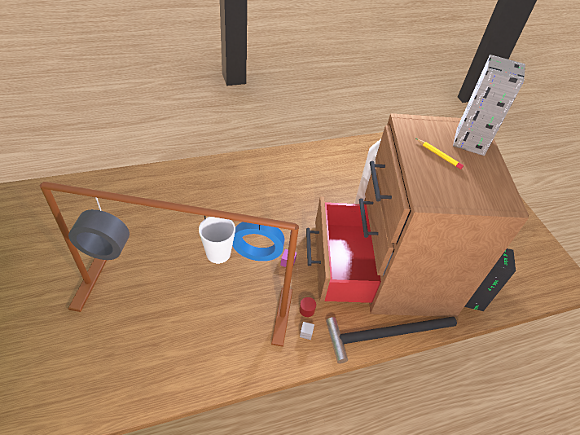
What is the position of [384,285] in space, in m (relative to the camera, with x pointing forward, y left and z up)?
(1.092, -0.226, -0.162)

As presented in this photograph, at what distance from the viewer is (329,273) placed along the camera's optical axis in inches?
43.93

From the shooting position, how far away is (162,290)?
3.911ft

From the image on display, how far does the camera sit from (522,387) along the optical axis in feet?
6.449

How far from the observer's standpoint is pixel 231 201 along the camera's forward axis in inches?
55.64

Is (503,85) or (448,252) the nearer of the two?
(503,85)

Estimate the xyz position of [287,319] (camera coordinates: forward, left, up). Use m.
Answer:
(1.153, 0.007, -0.256)

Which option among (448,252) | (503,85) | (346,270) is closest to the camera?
(503,85)

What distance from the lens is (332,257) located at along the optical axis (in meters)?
1.282

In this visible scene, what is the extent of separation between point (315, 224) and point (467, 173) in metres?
0.494

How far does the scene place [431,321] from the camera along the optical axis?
116.8cm

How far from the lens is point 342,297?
1.180 metres

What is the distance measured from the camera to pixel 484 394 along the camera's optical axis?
1931 millimetres

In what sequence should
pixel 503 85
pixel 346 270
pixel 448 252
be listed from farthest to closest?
pixel 346 270 > pixel 448 252 > pixel 503 85

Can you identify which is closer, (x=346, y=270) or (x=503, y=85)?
(x=503, y=85)

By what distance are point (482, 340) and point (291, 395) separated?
92.0cm

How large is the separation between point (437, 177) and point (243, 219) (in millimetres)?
416

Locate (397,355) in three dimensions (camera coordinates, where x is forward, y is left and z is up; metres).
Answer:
(1.133, -0.265, -0.341)

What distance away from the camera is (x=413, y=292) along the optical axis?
1118 millimetres

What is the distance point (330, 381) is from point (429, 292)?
3.150 feet

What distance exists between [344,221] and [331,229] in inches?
1.69

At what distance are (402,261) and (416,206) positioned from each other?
163 millimetres
